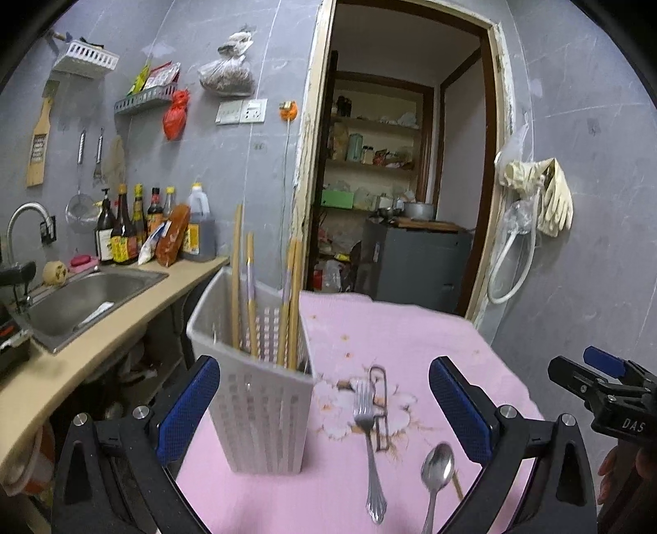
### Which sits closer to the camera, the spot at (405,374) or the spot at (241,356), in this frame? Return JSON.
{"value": "spot at (241,356)"}

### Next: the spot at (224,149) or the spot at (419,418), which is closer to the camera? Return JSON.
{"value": "spot at (419,418)"}

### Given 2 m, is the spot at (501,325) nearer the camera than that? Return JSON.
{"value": true}

